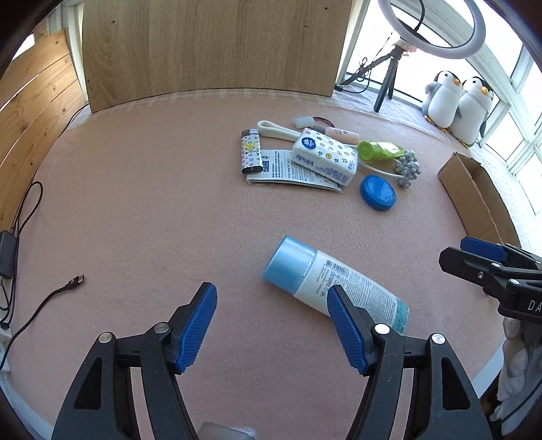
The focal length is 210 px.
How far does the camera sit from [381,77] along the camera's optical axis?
44.5cm

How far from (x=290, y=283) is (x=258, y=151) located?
0.154 m

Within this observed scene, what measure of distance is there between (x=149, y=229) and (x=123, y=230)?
0.033 m

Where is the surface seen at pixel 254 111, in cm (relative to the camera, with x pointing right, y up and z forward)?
(-2.8, 19.4, 29.8)

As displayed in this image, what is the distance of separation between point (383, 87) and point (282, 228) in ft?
1.432

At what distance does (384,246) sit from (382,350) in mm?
173

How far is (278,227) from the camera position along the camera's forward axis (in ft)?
0.663

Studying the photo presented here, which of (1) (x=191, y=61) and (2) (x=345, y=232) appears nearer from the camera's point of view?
(2) (x=345, y=232)

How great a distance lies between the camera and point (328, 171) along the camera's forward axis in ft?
0.732

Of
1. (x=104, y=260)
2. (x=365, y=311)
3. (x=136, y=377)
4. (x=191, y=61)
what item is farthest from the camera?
(x=191, y=61)

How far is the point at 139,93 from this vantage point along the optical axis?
0.295m

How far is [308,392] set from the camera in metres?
0.133

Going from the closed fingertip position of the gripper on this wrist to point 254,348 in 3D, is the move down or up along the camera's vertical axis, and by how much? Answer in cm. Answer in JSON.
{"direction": "down", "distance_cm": 5.8}

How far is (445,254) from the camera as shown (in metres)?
0.116

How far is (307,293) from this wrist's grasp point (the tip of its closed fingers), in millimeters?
37

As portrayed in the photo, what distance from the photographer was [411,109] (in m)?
0.470

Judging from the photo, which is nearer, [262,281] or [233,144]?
[262,281]

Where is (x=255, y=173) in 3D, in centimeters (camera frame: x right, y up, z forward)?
(-1.8, 6.4, 22.2)

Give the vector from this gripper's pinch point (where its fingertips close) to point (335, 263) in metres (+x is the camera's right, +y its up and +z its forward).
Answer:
(0.052, 0.009, 0.034)

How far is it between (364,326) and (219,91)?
0.424 meters

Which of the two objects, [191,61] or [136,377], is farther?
[191,61]

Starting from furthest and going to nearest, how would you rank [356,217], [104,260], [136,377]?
[356,217]
[104,260]
[136,377]

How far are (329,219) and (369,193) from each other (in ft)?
0.210

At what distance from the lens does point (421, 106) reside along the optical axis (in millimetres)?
486

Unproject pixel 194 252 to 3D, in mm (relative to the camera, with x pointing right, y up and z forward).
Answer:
(-70, -19, 179)

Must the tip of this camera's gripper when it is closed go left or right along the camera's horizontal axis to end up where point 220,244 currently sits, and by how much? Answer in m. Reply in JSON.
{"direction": "left", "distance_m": 0.047}

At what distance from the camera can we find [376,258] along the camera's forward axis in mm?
200
